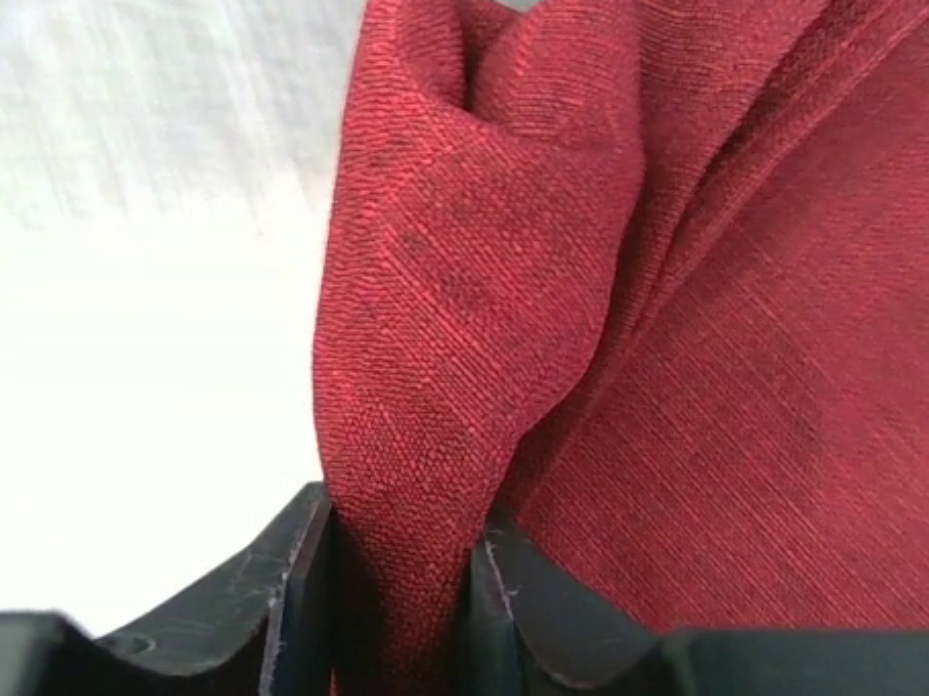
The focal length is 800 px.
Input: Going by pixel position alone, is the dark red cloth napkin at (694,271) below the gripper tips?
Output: No.
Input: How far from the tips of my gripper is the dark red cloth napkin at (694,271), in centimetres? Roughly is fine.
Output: Roughly 7 centimeters.
